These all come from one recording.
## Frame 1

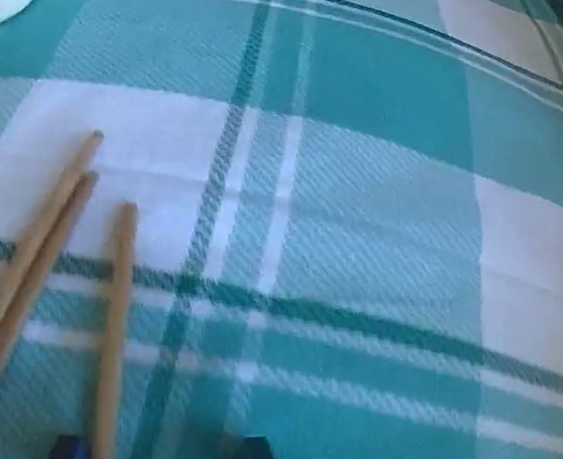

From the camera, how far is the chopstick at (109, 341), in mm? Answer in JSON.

{"answer_mm": 122}

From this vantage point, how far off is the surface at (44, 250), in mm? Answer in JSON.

{"answer_mm": 130}

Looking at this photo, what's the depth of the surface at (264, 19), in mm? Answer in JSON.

{"answer_mm": 209}

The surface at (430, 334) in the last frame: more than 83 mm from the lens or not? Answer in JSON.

{"answer": true}

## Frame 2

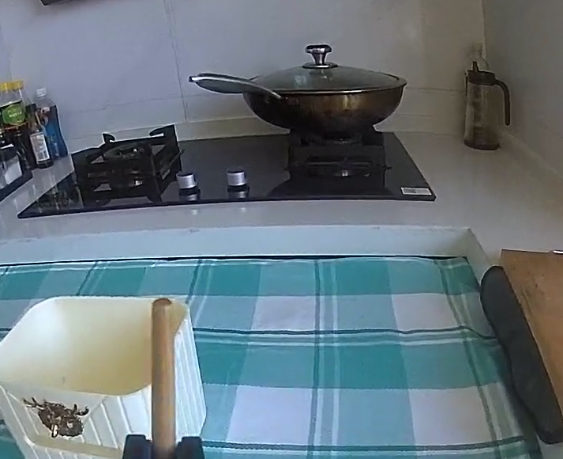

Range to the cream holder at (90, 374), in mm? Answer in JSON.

{"answer_mm": 417}

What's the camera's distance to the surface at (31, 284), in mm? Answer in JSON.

{"answer_mm": 691}

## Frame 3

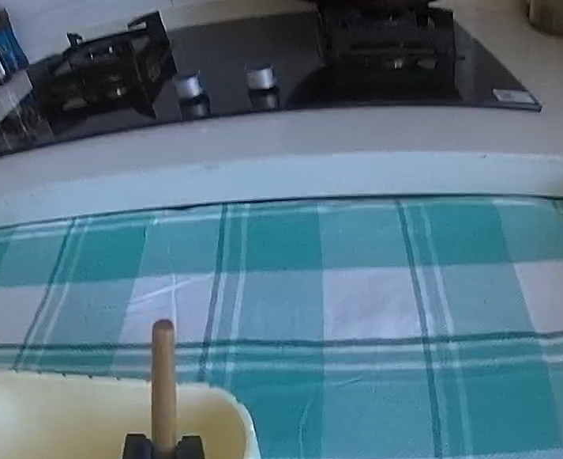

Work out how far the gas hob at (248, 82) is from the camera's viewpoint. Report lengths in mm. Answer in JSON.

{"answer_mm": 565}

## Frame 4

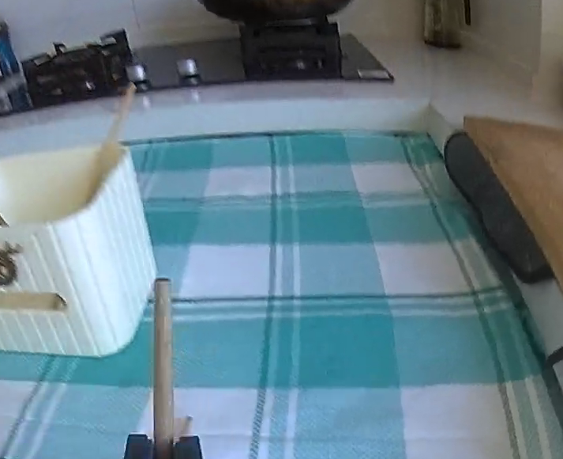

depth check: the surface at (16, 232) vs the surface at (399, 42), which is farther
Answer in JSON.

{"answer": "surface at (399, 42)"}

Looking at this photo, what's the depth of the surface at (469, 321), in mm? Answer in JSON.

{"answer_mm": 368}

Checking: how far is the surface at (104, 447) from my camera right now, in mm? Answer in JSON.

{"answer_mm": 277}

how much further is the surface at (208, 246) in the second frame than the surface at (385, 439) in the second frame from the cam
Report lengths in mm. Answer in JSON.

{"answer_mm": 304}

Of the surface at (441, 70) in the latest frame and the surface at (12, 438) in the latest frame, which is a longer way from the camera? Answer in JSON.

{"answer": "surface at (441, 70) in the latest frame"}

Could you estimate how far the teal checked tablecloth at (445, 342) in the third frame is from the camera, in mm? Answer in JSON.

{"answer_mm": 349}

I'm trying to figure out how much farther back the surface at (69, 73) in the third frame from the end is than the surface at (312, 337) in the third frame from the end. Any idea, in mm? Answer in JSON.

{"answer_mm": 621}

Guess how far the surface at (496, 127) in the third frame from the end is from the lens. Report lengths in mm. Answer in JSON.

{"answer_mm": 1026}

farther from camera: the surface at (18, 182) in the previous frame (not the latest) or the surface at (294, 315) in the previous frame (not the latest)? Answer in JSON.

{"answer": "surface at (18, 182) in the previous frame (not the latest)"}

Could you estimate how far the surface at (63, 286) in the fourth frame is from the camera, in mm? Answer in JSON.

{"answer_mm": 304}

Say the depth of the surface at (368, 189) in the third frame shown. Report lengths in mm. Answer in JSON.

{"answer_mm": 473}

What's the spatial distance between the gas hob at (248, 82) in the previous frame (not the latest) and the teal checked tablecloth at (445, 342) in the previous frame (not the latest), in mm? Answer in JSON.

{"answer_mm": 372}

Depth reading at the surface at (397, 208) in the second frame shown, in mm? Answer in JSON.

{"answer_mm": 733}

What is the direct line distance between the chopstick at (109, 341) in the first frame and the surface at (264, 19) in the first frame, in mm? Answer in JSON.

{"answer_mm": 159}

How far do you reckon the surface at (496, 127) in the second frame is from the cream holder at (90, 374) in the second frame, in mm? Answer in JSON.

{"answer_mm": 989}

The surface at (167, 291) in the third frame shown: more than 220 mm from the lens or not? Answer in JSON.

{"answer": true}

